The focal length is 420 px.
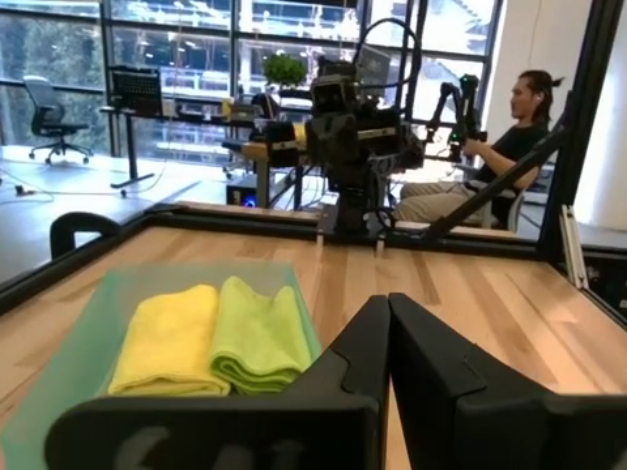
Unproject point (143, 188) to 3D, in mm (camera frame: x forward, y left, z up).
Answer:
(4078, 1580, 432)

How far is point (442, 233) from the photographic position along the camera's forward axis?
758mm

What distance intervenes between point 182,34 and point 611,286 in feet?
14.920

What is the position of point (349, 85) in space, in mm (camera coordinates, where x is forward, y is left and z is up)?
(591, -51, 209)

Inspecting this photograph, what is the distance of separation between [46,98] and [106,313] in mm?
5184

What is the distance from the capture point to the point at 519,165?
0.699 metres

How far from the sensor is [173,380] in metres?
0.291

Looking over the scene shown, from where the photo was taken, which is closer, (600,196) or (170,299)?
(170,299)

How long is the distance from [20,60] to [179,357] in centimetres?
557.2

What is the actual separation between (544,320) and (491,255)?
23.5 centimetres

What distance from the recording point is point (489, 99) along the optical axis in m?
3.935

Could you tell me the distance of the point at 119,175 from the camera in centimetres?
459.3

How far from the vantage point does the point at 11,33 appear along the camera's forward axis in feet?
15.002

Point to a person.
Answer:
(519, 124)

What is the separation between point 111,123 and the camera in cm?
467.3

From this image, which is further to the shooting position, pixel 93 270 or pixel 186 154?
pixel 186 154

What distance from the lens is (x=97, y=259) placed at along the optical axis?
63.4 centimetres

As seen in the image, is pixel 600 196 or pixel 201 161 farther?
pixel 201 161
